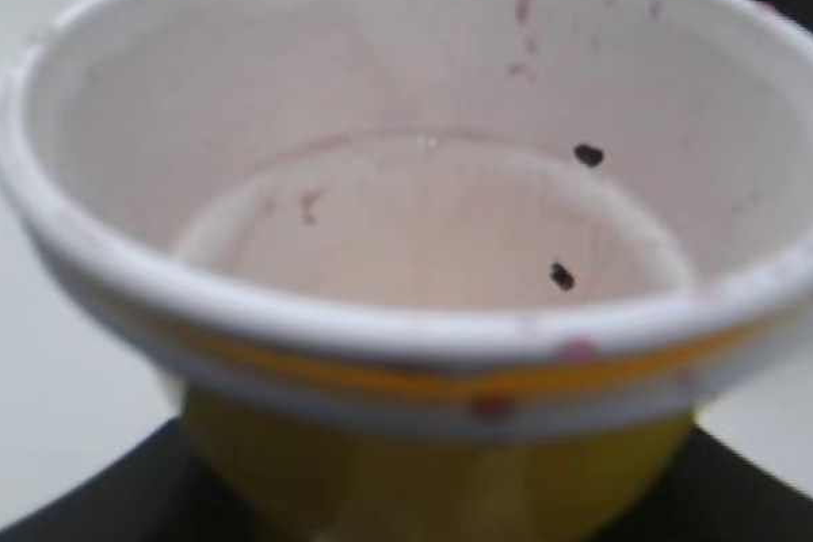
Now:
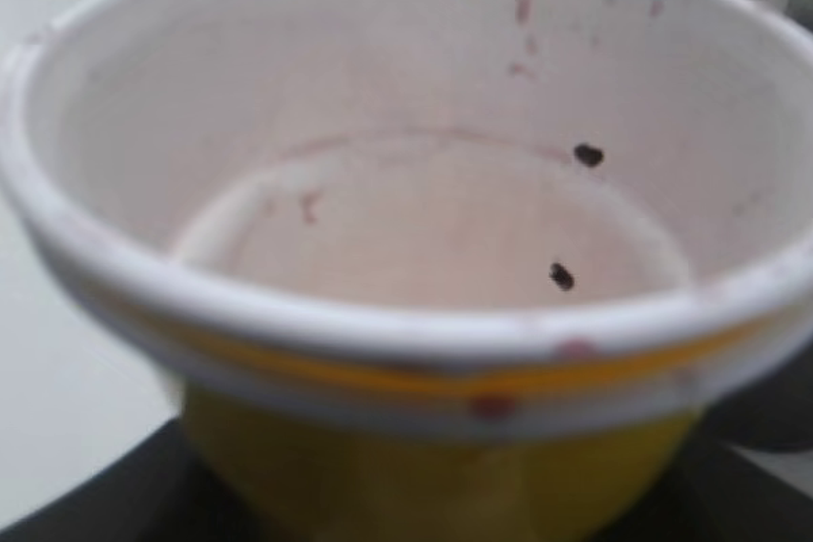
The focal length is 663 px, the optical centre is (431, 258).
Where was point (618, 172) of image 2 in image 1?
moved
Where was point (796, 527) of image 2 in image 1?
on the gripper
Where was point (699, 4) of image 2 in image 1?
moved
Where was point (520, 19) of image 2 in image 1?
moved
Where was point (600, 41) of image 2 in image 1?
moved
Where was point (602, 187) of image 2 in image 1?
moved
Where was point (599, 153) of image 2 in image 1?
moved
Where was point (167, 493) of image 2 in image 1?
on the gripper
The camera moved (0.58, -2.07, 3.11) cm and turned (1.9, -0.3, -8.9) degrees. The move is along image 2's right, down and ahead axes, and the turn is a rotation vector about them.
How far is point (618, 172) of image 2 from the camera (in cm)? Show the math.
Same point in image 1: it moved, so can't triangulate
Depth by eye ≈ 8.4 cm
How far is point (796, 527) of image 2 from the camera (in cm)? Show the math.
Same point in image 1: it moves with the camera, so can't triangulate
Depth by eye ≈ 6.7 cm
